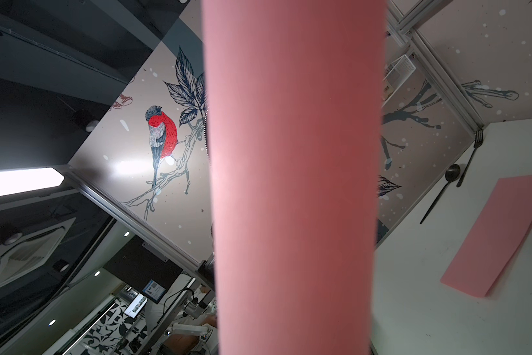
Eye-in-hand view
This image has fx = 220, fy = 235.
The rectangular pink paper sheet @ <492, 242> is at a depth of 473 millimetres.
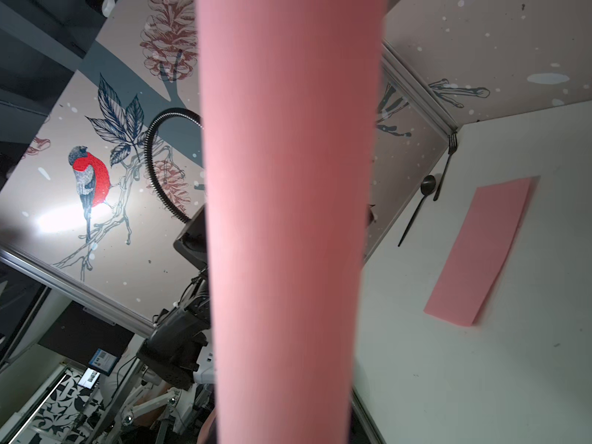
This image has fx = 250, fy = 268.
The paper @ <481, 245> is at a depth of 491 millimetres.
